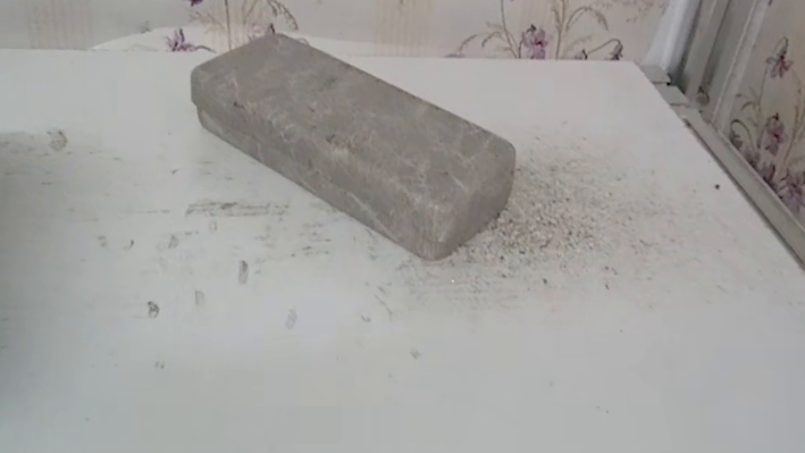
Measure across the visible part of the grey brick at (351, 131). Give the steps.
Real size ~ 6.8 cm
Endpoints: (319, 197), (379, 78)
Size in pixels = sqrt((379 - 319)**2 + (197 - 78)**2) = 133 px
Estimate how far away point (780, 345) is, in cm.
32.6
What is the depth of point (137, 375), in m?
0.27
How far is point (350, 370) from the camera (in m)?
0.29
